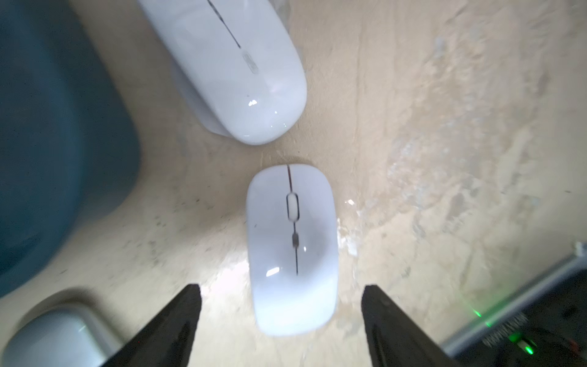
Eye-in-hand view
Operator: Calculate the end-effector-frame translation, excluding approach, that aligns the gripper with the white mouse at (x=290, y=200).
Robot: Right by 0.4 cm / up by 2.0 cm.
Operator: Depth estimate for the white mouse at (x=290, y=200), please.
Robot: About 12.5 cm.
